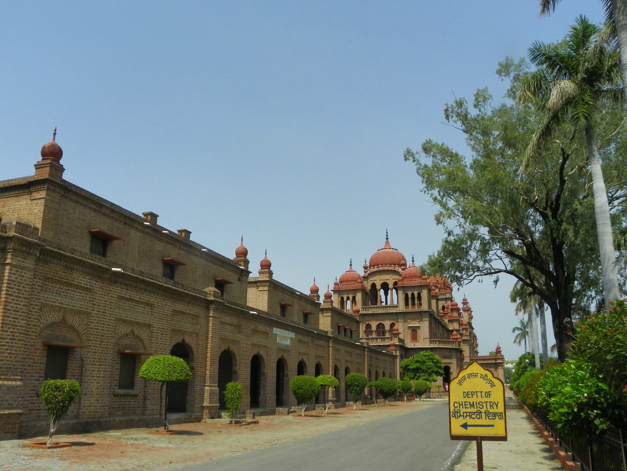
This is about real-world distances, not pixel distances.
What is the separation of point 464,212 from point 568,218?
14.5ft

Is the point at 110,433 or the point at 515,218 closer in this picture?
the point at 110,433

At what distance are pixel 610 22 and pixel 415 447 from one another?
44.3 feet

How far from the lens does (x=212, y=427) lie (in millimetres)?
20918

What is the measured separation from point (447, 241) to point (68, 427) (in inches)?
740

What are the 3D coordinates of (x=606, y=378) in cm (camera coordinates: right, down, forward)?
(436, 213, 793)

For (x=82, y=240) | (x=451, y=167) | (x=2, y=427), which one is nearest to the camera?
(x=2, y=427)

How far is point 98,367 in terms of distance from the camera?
1772cm

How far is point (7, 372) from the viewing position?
14121mm

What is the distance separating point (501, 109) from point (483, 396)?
72.0ft

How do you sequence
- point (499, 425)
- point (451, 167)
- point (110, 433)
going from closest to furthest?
1. point (499, 425)
2. point (110, 433)
3. point (451, 167)

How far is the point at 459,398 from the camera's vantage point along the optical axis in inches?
284

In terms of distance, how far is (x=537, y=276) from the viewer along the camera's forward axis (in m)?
30.4

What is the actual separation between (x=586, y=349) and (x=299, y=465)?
22.3 ft

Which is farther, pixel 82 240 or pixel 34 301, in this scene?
pixel 82 240

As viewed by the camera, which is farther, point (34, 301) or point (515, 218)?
point (515, 218)

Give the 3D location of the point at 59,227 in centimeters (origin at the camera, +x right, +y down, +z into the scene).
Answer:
(-988, -33, 2028)

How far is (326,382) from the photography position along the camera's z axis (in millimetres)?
31211

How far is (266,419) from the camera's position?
2649 centimetres

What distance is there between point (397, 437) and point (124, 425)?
981 centimetres

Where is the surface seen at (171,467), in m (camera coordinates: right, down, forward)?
(-3.07, 5.01, 11.32)

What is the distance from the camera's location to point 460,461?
13214mm

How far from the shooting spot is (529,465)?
1263 centimetres
